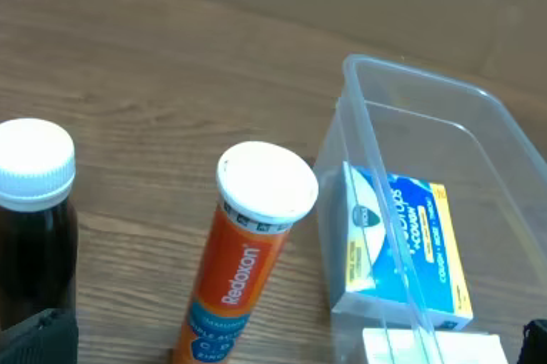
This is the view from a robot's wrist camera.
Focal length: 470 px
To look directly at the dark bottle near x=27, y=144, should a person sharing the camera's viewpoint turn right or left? left
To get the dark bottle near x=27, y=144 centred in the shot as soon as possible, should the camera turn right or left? left
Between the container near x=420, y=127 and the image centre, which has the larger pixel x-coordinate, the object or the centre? the object
